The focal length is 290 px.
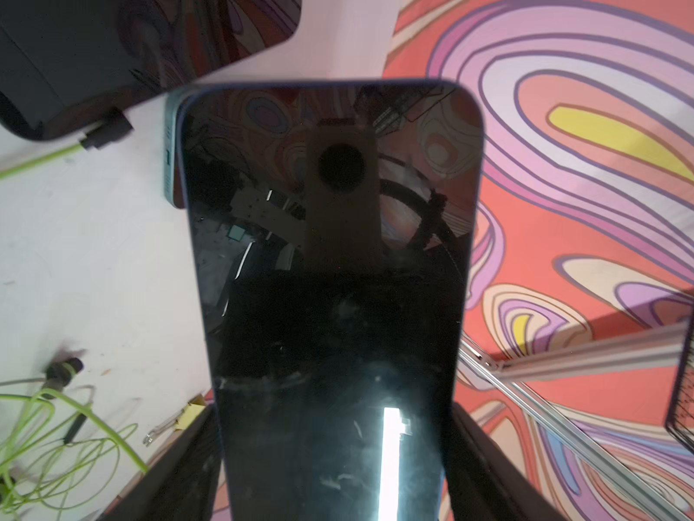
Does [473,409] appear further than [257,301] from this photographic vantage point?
Yes

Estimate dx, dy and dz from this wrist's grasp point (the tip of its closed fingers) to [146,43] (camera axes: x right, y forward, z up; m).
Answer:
(-0.075, 0.015, 0.131)

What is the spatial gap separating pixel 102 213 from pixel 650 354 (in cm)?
59.6

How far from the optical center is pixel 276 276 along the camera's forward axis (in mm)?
79

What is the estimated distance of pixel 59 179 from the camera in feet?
0.388

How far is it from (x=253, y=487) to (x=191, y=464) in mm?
29

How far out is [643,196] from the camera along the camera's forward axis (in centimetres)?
31.6

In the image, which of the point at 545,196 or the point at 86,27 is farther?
the point at 545,196

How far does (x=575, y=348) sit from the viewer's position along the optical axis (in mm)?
493

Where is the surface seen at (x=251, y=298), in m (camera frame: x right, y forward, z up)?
(-0.027, 0.080, -0.010)

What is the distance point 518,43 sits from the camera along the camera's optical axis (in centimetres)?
28.5

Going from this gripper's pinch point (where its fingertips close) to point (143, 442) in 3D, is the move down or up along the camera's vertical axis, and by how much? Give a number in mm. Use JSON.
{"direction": "down", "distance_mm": 187}

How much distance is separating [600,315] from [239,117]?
0.546 meters

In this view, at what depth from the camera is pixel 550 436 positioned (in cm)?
64.7

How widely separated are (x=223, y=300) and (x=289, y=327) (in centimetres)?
2.0

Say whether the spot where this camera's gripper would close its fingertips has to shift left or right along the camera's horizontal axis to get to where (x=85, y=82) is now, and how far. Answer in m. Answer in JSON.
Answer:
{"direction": "left", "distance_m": 0.092}

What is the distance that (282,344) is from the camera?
0.273 feet

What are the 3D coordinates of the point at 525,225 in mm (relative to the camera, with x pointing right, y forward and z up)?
(241, 415, 46)

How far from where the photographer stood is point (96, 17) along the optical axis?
0.094 meters

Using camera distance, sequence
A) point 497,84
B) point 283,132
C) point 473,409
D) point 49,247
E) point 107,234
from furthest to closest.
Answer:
point 473,409
point 497,84
point 107,234
point 49,247
point 283,132

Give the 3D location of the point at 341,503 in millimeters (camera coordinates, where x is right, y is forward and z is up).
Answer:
(-2, 95, -73)

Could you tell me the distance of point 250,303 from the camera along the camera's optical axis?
0.262 feet

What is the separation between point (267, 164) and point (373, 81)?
3.1 cm

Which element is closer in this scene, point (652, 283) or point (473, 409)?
point (652, 283)

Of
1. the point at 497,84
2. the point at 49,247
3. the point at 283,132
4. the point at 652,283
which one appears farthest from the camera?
the point at 652,283

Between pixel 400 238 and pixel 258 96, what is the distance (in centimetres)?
4.8

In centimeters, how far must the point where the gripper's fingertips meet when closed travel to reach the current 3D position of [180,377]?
34.8
